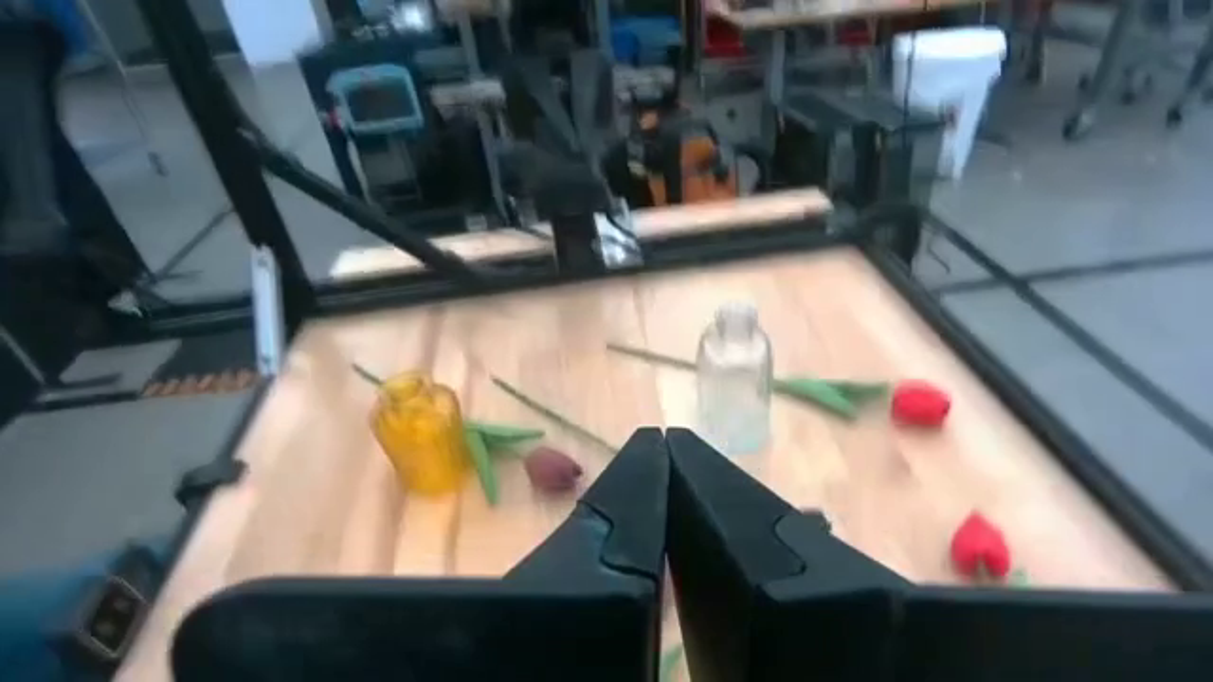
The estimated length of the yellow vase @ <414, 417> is 4.2 inches.
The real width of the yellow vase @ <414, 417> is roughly 2.6 inches.
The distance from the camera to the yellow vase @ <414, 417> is 19.2 inches.
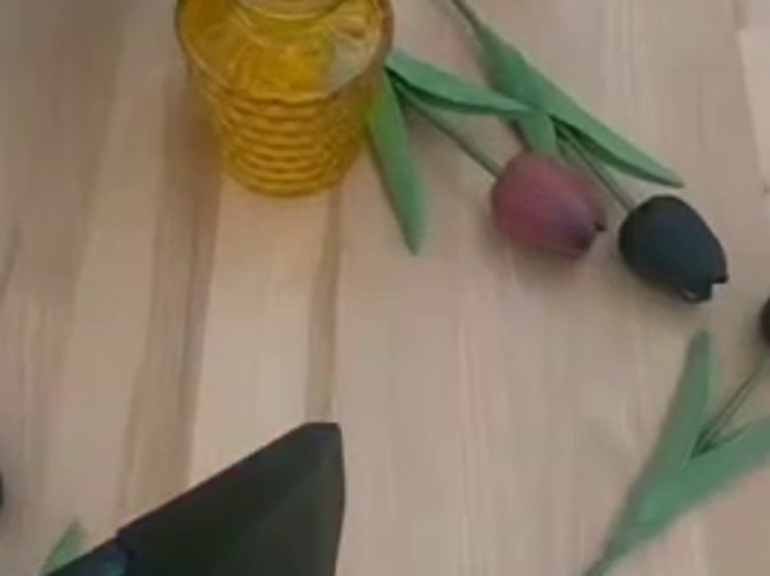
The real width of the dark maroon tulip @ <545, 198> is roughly 1.8 inches.
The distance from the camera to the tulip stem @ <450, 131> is 15.5 inches.
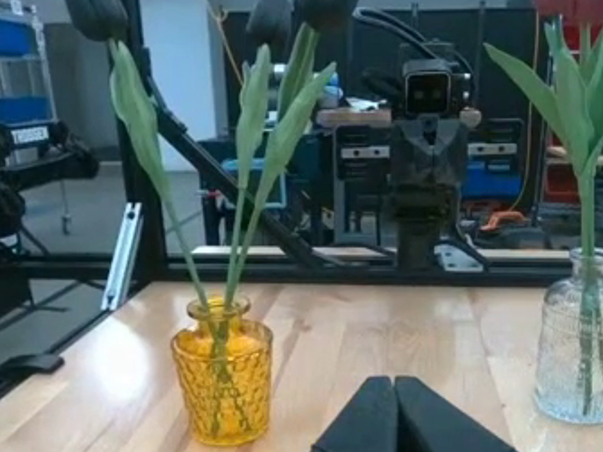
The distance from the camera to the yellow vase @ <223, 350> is 15.8 inches.
